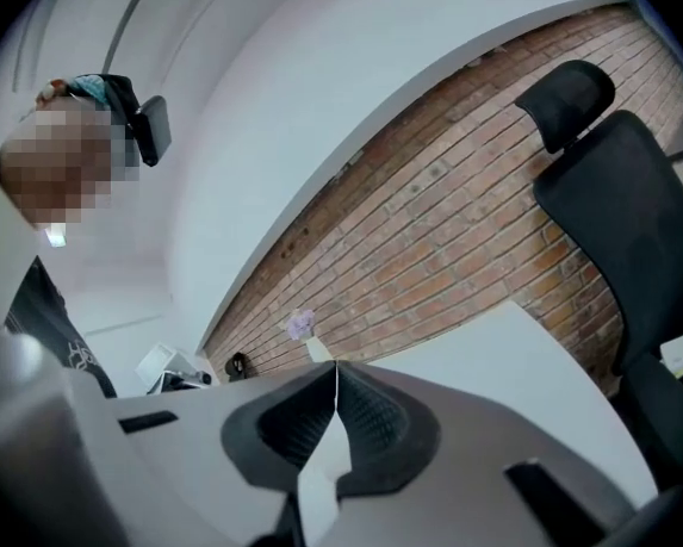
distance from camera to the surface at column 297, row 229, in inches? 32.7 inches
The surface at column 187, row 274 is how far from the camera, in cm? 146.1 centimeters
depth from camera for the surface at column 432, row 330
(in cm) 57.5 centimeters
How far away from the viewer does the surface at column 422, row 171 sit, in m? 0.526 meters
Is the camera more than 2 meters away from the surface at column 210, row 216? no
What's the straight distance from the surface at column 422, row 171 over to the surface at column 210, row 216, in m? 1.258 meters
